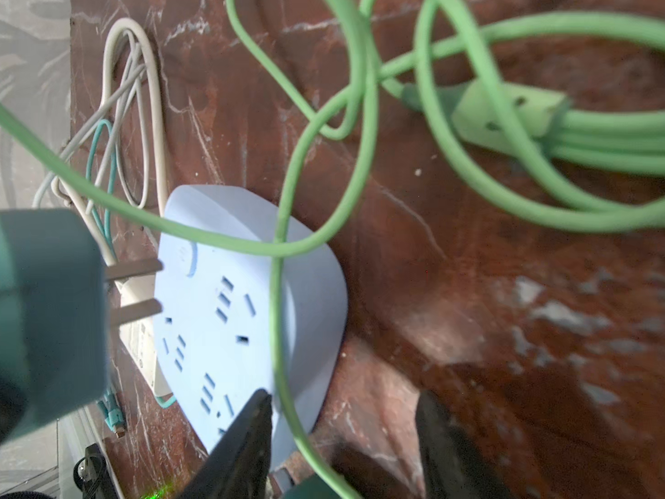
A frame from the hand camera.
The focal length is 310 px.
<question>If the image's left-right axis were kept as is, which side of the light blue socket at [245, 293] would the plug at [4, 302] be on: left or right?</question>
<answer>left</answer>
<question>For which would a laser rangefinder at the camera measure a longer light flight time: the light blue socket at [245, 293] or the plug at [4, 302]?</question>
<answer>the light blue socket</answer>
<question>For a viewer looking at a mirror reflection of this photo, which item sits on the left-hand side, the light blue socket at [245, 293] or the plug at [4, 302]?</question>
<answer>the light blue socket</answer>
